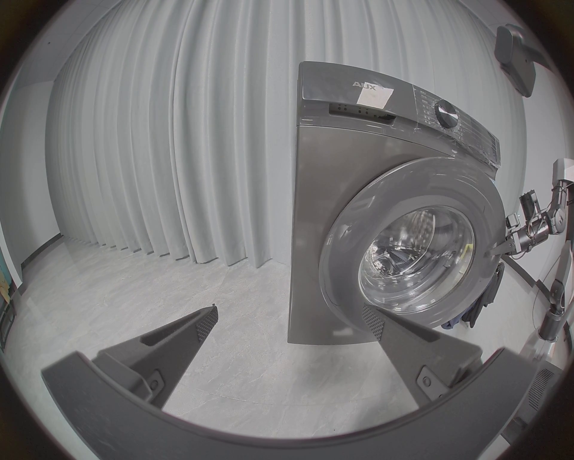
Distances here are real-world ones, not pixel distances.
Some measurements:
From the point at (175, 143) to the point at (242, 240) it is 685 millimeters.
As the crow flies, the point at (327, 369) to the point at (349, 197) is 607 millimeters.
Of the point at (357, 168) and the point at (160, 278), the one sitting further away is the point at (160, 278).
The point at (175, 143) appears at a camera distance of 636 millimeters.
